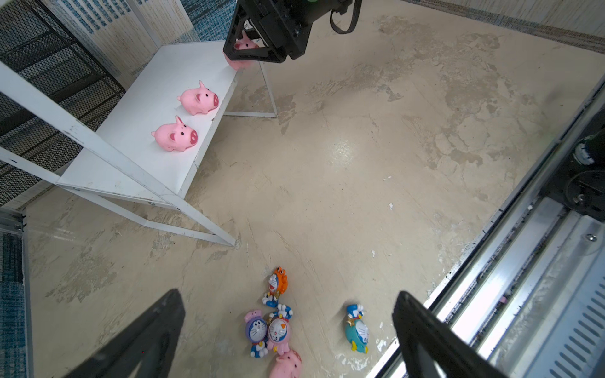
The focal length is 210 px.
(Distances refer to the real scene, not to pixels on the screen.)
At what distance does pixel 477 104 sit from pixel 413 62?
16.3cm

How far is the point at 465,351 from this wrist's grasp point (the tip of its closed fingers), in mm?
61

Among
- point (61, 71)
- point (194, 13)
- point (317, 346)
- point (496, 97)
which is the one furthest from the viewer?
point (194, 13)

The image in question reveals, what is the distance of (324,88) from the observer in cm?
51.1

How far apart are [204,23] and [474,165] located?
27.55 inches

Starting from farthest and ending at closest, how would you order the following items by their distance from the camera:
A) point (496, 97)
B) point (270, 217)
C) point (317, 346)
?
point (496, 97) > point (270, 217) > point (317, 346)

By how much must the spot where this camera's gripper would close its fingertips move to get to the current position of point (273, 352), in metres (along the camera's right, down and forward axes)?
(-0.022, 0.167, 0.196)

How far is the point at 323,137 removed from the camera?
0.444 metres

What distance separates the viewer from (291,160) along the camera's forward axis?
0.432 meters

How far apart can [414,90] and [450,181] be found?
0.210 metres

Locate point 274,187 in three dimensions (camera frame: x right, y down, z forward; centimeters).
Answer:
(-3.0, 1.0, 40.9)

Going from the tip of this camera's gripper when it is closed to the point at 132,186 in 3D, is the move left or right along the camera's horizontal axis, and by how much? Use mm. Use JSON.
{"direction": "left", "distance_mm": 189}

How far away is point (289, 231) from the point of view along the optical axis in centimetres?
36.4

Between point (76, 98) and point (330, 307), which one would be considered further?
point (76, 98)

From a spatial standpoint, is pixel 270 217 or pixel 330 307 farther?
pixel 270 217

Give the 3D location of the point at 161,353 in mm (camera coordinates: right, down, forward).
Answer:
(-49, 62, 81)

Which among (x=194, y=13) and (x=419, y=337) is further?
(x=194, y=13)

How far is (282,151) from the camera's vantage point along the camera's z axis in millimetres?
446

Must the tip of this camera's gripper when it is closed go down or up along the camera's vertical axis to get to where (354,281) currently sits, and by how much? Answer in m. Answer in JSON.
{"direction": "down", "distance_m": 0.085}

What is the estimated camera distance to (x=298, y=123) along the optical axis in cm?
47.3

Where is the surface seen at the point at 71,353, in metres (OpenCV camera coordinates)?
(-0.352, 0.259, 0.341)

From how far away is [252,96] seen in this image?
0.544 meters

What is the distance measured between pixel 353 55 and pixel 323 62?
0.078 metres

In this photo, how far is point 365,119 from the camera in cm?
44.4

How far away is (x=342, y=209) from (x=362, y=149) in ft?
0.414

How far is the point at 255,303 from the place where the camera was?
322 mm

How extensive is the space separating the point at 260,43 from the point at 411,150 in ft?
1.016
